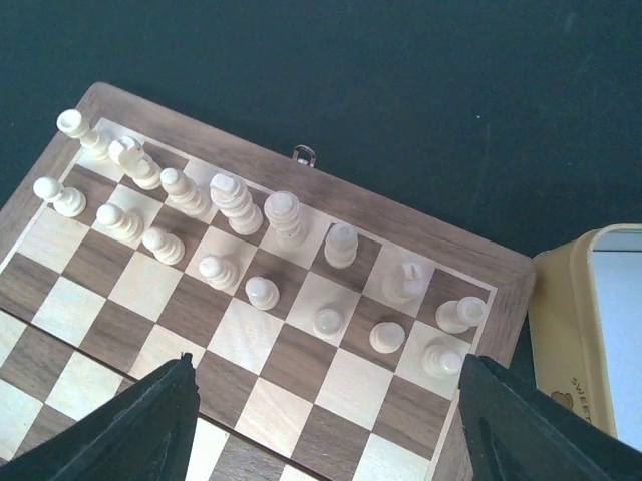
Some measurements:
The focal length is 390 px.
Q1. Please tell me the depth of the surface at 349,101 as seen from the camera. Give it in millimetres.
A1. It's about 266 mm away.

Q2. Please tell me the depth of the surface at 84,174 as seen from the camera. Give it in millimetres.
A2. It's about 228 mm away.

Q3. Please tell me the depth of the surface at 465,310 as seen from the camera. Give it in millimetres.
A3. It's about 173 mm away.

